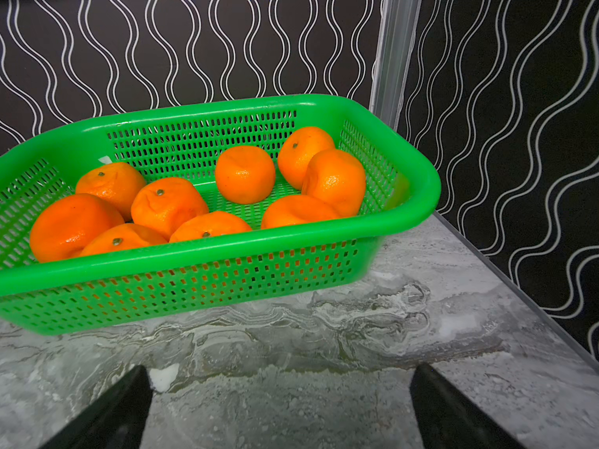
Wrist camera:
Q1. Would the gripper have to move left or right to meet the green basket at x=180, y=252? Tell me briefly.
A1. Pretty sure it's left.

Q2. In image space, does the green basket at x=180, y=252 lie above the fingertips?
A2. Yes.

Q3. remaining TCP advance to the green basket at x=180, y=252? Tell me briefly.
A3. Roughly 6.6 centimeters.

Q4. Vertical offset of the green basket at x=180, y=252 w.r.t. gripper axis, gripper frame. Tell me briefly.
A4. Go 1.1 centimeters up.

